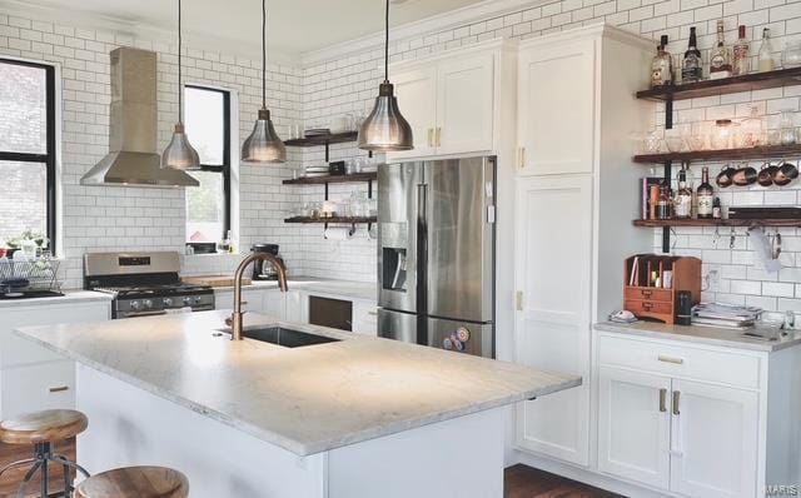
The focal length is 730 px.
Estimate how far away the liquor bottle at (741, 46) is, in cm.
378.5
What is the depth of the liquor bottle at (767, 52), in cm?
367.6
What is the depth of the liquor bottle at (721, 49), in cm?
383.6
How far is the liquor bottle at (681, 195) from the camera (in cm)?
394.9
